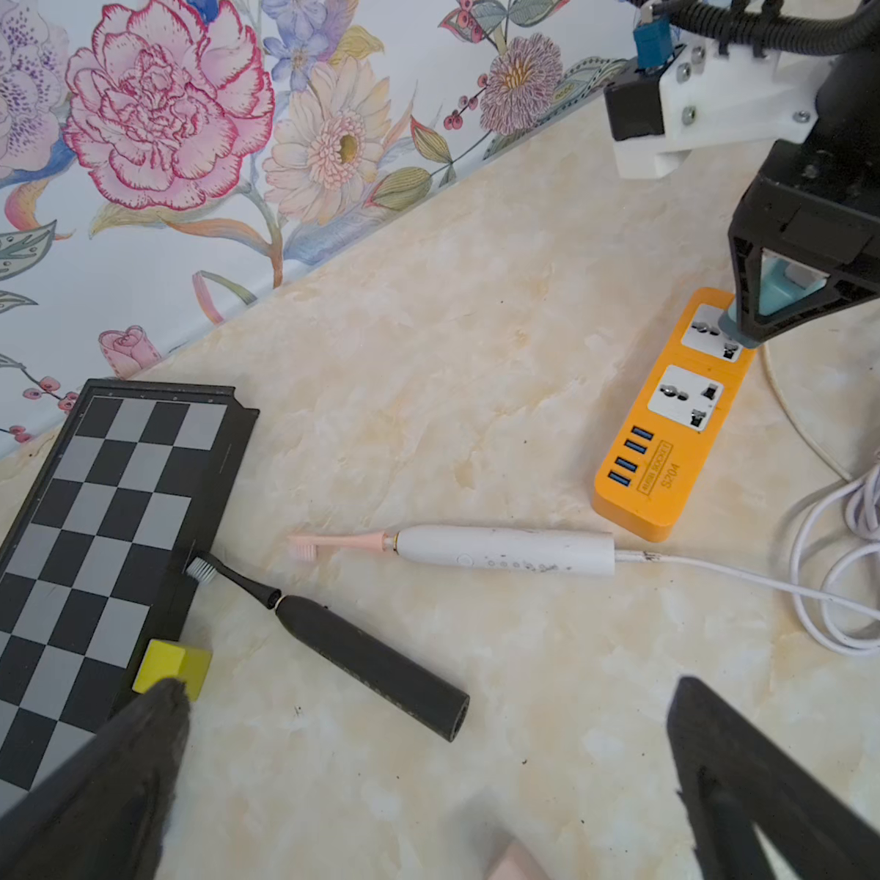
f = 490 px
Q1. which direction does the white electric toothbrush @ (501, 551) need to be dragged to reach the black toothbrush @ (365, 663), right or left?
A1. left

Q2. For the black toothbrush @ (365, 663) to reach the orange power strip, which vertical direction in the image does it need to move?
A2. up

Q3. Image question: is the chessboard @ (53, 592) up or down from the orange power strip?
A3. down

